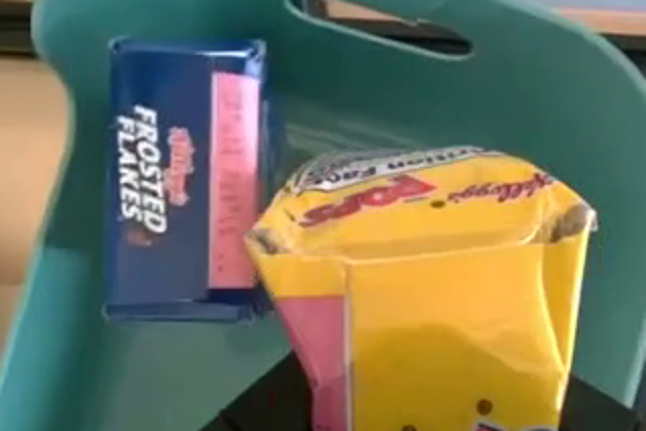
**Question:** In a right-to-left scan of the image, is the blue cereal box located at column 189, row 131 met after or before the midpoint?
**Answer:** after

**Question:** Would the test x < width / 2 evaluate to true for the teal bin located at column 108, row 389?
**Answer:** yes

